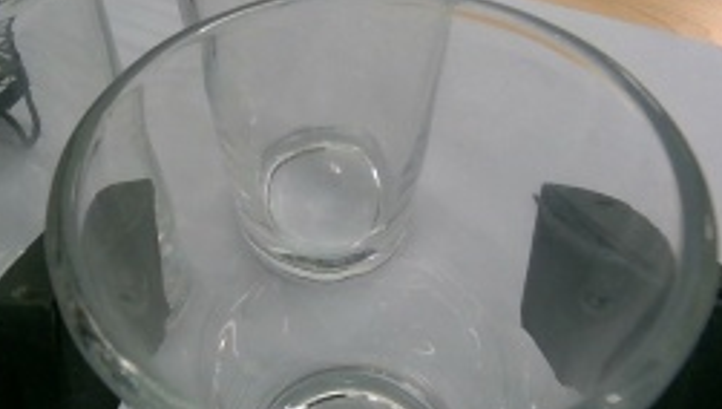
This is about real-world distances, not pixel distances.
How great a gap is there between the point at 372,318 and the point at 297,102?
64mm

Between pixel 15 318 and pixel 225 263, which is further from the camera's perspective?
pixel 225 263

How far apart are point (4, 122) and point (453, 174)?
0.259 feet

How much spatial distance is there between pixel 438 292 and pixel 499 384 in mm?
24

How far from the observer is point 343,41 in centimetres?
11.8

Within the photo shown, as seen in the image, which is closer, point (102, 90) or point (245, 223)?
point (102, 90)

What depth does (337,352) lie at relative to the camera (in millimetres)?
156

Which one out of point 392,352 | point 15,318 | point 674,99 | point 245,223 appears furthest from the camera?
point 674,99

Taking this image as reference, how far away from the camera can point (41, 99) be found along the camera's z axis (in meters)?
0.090

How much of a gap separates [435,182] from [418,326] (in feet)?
0.132

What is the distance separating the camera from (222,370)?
0.466ft

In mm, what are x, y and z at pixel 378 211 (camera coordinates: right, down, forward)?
(3, 2, 138)

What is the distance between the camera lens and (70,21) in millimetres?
92

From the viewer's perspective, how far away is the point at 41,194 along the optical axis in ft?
0.289

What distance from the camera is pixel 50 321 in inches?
2.58

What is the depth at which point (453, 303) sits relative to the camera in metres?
0.143

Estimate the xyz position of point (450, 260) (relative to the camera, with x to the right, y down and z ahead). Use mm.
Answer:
(19, 12, 138)
